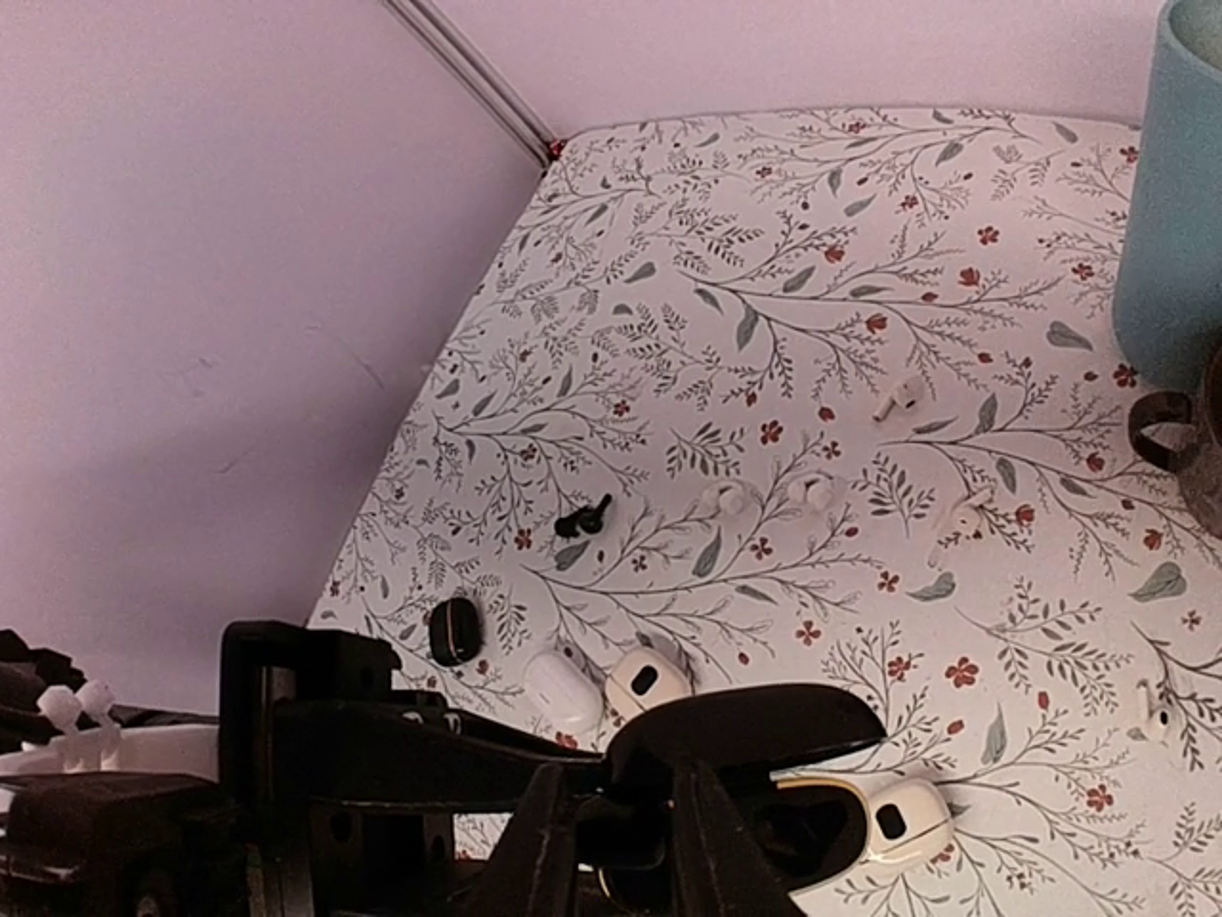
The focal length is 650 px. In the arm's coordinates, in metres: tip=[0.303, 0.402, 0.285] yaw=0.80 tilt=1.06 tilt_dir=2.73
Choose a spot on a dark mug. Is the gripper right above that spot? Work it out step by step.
Dark mug: pixel (1152, 411)
Going straight down, the gripper lands at: (896, 765)
Gap right in the picture ~ 0.166 m
Gap up in the picture ~ 0.125 m
Picture right, in the arm's axes = (cos(yaw), sin(yaw)) = (cos(0.80), sin(0.80)) = (0.697, 0.717)
Picture up, in the arm's axes = (-sin(yaw), cos(yaw)) = (-0.717, 0.697)
Move = gap right * picture right + gap up * picture up = 0.166 * (0.697, 0.717) + 0.125 * (-0.717, 0.697) = (0.026, 0.206) m
Target = tip + move = (0.303, 0.402) + (0.026, 0.206) = (0.329, 0.608) m
Length of the move = sqrt(0.026**2 + 0.206**2) = 0.208 m
Lined up (within 0.02 m)? 0.208 >= 0.02, so no
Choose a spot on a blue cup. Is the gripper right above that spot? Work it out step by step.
Blue cup: pixel (1169, 281)
Going straight down, the gripper lands at: (896, 765)
Gap right in the picture ~ 0.197 m
Gap up in the picture ~ 0.175 m
Picture right, in the arm's axes = (cos(yaw), sin(yaw)) = (cos(0.80), sin(0.80)) = (0.697, 0.717)
Picture up, in the arm's axes = (-sin(yaw), cos(yaw)) = (-0.717, 0.697)
Move = gap right * picture right + gap up * picture up = 0.197 * (0.697, 0.717) + 0.175 * (-0.717, 0.697) = (0.012, 0.263) m
Target = tip + move = (0.303, 0.402) + (0.012, 0.263) = (0.315, 0.665) m
Length of the move = sqrt(0.012**2 + 0.263**2) = 0.263 m
Lined up (within 0.02 m)? 0.263 >= 0.02, so no
